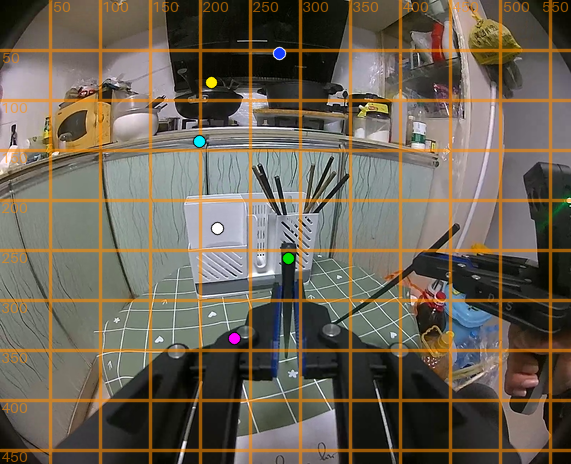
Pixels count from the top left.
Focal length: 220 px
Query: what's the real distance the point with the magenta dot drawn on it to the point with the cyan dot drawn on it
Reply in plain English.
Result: Estimated: 700 millimeters.
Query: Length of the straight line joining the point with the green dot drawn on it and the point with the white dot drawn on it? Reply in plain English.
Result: That's roughly 297 millimeters.
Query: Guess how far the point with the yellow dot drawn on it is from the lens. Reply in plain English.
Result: Roughly 806 millimeters from the viewpoint.
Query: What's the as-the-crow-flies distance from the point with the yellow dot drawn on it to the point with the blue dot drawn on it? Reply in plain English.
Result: I get 383 millimeters.
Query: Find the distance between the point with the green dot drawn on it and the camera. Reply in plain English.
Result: 99 millimeters or so.
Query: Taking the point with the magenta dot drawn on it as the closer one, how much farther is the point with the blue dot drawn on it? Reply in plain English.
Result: About 761 millimeters further away.
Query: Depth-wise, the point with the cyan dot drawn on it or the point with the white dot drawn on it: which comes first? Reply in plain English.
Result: The point with the white dot drawn on it is closer to the camera.
